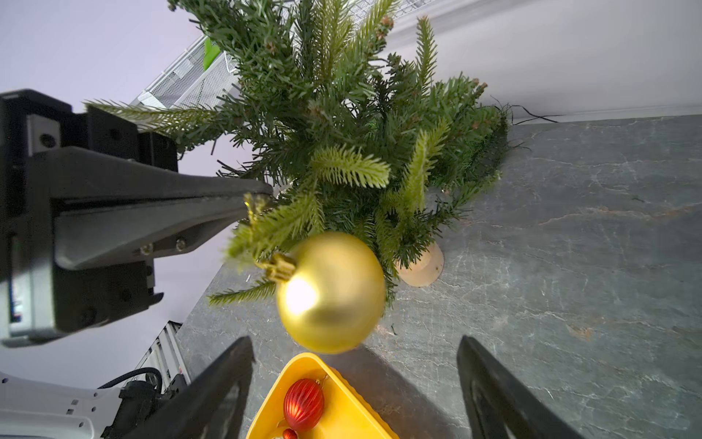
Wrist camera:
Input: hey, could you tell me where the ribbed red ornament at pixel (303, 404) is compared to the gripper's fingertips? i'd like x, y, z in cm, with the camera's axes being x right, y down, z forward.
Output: (-6.8, 19.2, 23.9)
